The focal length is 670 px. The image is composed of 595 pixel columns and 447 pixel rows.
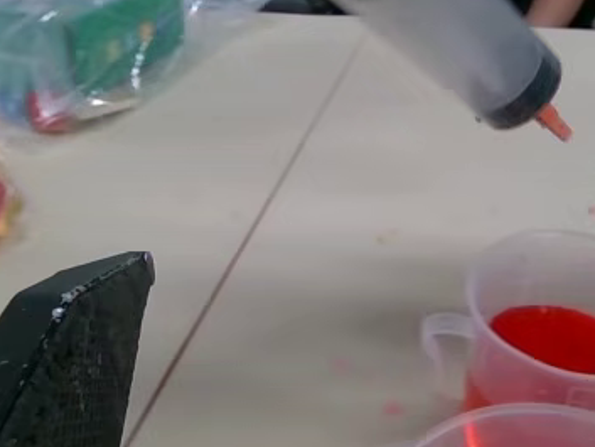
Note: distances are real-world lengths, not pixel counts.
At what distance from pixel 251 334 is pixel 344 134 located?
0.701ft

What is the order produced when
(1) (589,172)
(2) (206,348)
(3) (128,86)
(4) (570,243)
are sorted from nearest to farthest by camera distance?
(4) (570,243), (2) (206,348), (1) (589,172), (3) (128,86)

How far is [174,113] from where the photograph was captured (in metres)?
0.548

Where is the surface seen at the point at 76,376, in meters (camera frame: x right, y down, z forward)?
(-0.024, 0.017, 0.073)

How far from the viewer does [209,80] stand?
0.594m

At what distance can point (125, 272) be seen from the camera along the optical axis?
9.1cm

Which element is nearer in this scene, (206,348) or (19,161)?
(206,348)

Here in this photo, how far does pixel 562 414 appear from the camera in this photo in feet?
0.597

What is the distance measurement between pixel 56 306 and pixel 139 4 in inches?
21.65

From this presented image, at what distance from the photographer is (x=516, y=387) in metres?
0.230

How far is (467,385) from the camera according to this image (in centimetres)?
25.9

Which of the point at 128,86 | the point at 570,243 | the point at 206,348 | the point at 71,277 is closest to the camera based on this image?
the point at 71,277

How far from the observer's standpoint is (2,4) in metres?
0.530

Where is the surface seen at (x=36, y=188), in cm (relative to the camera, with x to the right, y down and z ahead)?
(-18.3, -2.4, 47.1)

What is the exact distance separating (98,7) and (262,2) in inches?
7.66

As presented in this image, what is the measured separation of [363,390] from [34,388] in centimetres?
25.9

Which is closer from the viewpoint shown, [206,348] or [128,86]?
[206,348]

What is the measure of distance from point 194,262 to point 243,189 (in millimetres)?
79

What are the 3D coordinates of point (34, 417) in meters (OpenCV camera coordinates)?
(-0.025, 0.019, 0.064)

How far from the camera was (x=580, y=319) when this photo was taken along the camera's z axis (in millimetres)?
268

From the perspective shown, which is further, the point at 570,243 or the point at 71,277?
the point at 570,243

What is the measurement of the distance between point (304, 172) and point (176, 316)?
154mm

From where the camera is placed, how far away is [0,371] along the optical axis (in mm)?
65
